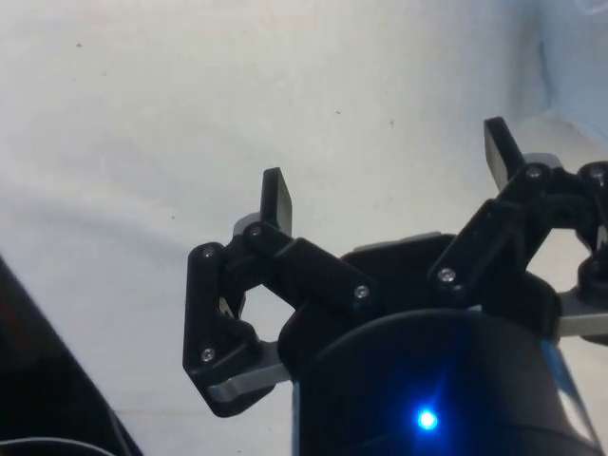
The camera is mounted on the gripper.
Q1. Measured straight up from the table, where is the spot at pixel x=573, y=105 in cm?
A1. 4.1

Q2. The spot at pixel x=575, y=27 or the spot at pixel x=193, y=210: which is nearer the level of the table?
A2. spot at pixel x=193, y=210

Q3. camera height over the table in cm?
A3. 52.0

